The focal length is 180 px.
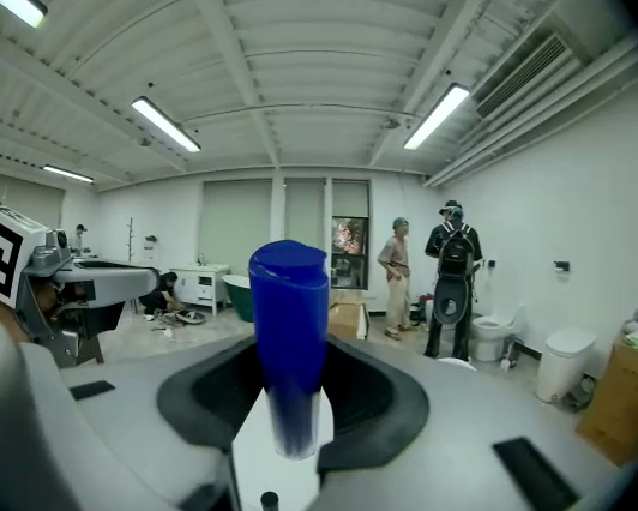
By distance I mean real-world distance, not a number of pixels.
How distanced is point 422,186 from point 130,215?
21.421 feet

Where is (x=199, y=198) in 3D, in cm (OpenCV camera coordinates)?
(-240.6, -115.5, 308.2)

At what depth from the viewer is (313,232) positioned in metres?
3.393

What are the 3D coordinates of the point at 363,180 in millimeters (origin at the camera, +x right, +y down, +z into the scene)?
(896, -1444, 3332)

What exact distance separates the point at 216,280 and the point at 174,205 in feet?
6.390

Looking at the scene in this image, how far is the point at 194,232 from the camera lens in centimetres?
304.3

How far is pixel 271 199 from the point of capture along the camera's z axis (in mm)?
3179

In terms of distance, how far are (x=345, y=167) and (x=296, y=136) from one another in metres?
1.050

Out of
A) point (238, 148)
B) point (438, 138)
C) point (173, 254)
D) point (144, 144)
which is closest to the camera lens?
point (144, 144)

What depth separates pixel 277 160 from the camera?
286.0cm

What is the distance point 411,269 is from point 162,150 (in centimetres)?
492.6

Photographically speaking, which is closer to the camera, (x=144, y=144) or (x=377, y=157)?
(x=144, y=144)

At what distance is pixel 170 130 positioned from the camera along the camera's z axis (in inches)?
56.41

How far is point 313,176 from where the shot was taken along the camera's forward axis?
319.7cm

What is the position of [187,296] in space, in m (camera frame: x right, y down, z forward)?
(-2.281, 0.761, 2.654)

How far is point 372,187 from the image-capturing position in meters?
3.240

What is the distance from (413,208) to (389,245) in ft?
4.958

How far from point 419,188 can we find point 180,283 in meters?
4.806

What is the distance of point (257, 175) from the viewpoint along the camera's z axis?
3.133 metres

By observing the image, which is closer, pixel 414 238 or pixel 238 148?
pixel 238 148

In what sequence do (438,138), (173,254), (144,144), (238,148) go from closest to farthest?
(144,144)
(438,138)
(238,148)
(173,254)

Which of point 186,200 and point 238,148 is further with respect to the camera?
point 186,200

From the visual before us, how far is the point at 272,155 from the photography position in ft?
8.736
